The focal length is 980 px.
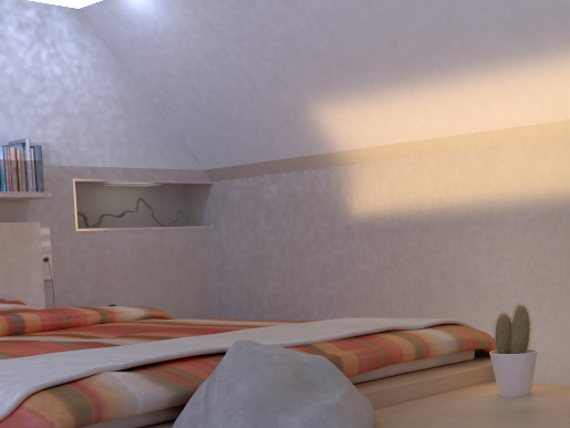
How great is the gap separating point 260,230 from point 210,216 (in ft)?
1.56

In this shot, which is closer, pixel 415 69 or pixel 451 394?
pixel 451 394

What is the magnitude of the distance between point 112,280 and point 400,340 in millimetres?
3048

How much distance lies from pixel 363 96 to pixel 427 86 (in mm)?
409

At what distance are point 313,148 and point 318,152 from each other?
3cm

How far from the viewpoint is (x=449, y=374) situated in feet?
10.0

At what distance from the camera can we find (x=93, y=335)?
378 centimetres

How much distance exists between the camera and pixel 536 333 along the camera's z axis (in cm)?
469

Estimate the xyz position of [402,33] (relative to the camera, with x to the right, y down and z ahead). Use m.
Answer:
(0.55, -0.84, 4.65)

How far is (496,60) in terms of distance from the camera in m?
4.47

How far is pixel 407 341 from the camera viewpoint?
3.11 m

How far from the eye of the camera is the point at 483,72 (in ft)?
15.0

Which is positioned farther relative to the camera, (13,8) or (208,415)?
(13,8)

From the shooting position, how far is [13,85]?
17.9ft

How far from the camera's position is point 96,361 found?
2.55 m

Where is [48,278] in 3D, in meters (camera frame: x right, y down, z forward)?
(-1.31, 0.36, 5.50)

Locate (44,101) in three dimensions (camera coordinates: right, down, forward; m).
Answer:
(-1.32, -0.62, 5.59)

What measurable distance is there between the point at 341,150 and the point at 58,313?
1.93 meters

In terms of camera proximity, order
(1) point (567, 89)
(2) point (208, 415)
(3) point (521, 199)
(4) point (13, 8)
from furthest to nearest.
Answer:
(4) point (13, 8), (3) point (521, 199), (1) point (567, 89), (2) point (208, 415)

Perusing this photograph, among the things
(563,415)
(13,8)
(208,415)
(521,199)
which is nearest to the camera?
(208,415)

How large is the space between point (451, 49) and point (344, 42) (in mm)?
576

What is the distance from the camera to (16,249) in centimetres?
529

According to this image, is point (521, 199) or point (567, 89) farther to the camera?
point (521, 199)
